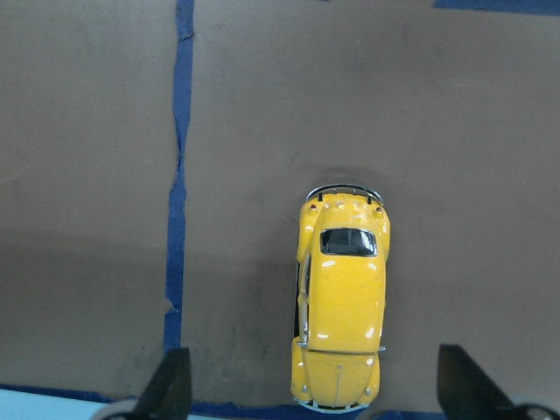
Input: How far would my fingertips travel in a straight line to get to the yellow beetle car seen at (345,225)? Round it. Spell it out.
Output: seven centimetres
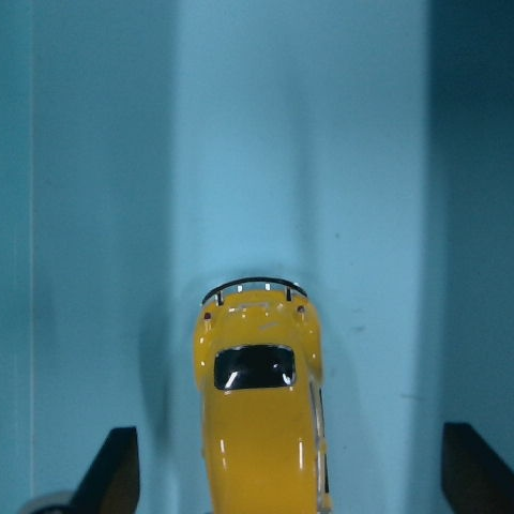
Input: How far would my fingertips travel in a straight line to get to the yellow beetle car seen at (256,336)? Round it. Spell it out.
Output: three centimetres
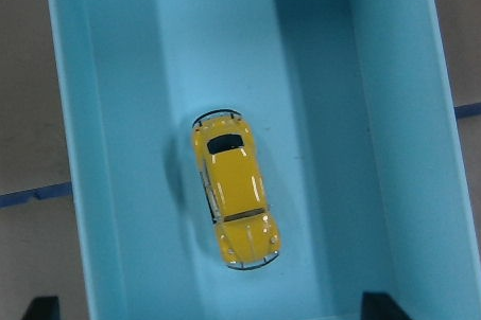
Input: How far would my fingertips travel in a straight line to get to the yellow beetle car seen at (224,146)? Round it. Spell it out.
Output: twenty-one centimetres
